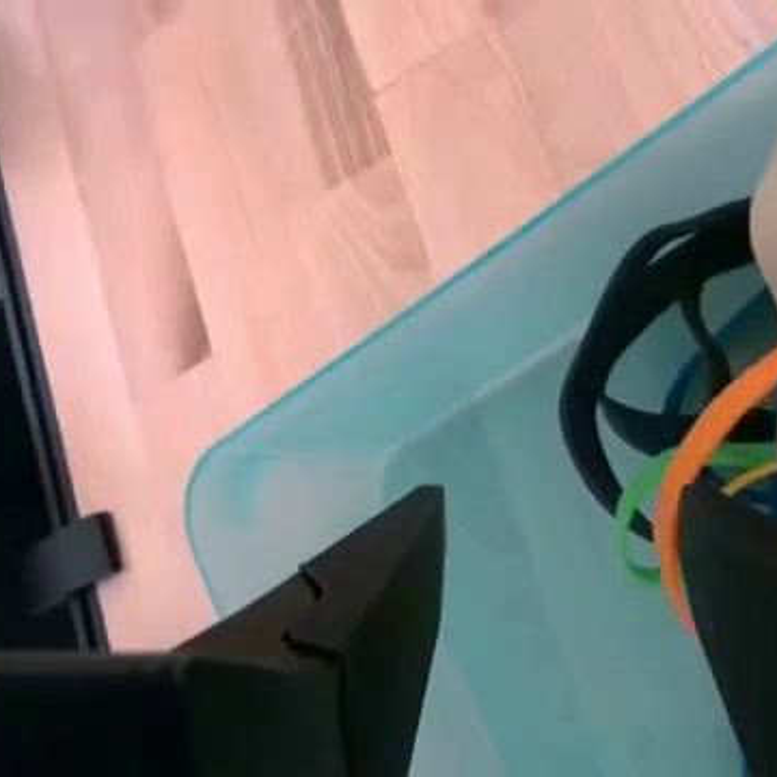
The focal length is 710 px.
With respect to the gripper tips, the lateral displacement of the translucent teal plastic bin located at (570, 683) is 0.4 in right.
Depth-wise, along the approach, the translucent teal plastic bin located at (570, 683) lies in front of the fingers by 2.4 in.
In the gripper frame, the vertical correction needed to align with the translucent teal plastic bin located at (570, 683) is 3.5 in down.
